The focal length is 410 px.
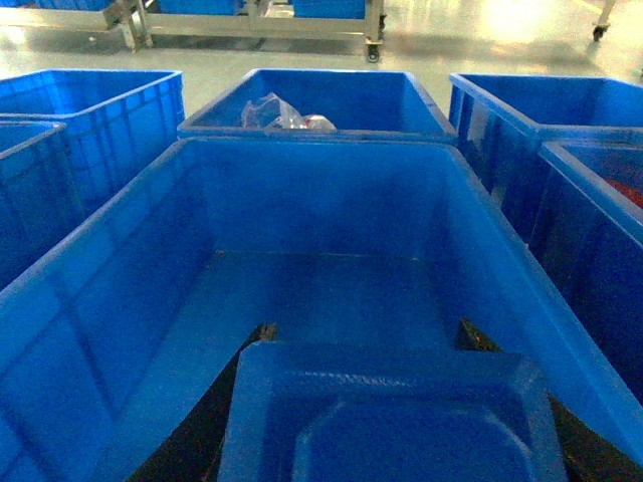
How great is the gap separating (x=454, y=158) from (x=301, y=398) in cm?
41.5

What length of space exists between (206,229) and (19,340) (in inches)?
12.00

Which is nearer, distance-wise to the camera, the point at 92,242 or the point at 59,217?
the point at 92,242

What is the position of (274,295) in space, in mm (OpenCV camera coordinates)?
(-66, 53, 478)

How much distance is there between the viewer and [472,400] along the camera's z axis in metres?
0.062

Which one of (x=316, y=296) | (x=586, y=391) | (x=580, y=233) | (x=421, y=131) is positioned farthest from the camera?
(x=421, y=131)

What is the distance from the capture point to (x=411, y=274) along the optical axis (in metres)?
0.508

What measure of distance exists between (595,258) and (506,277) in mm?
157

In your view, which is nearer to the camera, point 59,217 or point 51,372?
point 51,372

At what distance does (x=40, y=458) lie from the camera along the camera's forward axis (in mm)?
245

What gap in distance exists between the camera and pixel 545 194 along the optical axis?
1.536ft

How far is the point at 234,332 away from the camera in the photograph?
0.428 m

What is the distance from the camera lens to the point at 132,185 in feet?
1.174

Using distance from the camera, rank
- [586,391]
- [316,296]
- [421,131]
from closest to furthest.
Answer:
[586,391] → [316,296] → [421,131]

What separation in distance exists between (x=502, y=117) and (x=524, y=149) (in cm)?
8.4

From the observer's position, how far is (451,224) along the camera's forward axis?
41.7cm

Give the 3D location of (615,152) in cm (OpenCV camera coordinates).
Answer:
(33.4, -11.6, 47.5)

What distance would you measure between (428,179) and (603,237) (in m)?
0.190

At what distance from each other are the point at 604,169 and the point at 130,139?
72.2 centimetres

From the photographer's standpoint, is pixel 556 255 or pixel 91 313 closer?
pixel 91 313

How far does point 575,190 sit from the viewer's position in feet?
1.337

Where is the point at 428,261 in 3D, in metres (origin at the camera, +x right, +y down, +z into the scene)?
(0.121, 0.014, 0.505)

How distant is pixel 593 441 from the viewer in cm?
6.4
